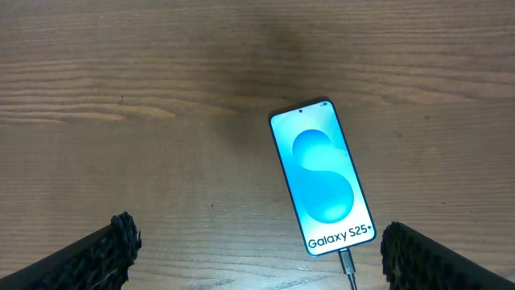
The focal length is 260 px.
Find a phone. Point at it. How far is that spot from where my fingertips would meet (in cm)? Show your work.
Where the fingertips would meet: at (257, 238), depth ≈ 9.5 cm
Phone: at (336, 225), depth ≈ 27.3 cm
Forward = object depth - fingertip depth = 27.3 - 9.5 = 17.8 cm
Right of the fingertips ≈ 8.1 cm
Down from the fingertips ≈ 5.0 cm
Total distance = √(forward² + right² + down²) = √(17.8² + 8.1² + 5.0²) = 20.2 cm
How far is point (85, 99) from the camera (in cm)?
31.8
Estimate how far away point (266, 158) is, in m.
0.297
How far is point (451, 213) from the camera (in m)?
0.279
